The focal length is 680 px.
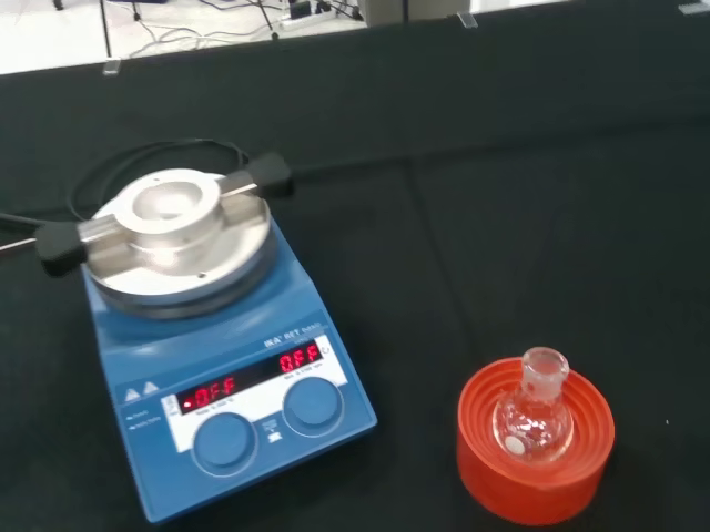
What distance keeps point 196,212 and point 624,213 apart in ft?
1.297

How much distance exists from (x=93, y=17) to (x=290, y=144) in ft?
8.435

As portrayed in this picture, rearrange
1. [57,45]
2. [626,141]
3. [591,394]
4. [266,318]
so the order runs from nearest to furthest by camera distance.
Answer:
[591,394] → [266,318] → [626,141] → [57,45]

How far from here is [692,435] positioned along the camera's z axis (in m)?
0.465

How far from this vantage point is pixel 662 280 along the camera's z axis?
573mm

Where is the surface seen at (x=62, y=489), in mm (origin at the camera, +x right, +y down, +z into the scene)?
(-202, 152, 468)

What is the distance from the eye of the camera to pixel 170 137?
2.598 feet

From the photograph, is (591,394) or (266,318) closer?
(591,394)

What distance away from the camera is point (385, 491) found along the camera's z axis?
1.471ft

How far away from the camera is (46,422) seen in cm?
50.9

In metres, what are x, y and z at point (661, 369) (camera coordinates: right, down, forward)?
(0.225, 0.076, 0.507)

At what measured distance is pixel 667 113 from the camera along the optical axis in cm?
76.1

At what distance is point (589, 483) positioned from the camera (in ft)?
1.333

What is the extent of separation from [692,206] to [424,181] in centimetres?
25.4

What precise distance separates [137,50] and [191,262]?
8.089ft

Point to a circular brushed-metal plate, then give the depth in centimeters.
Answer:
(180,247), 49.0 centimeters

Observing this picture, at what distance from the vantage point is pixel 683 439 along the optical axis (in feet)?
1.520

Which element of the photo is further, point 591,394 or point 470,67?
point 470,67
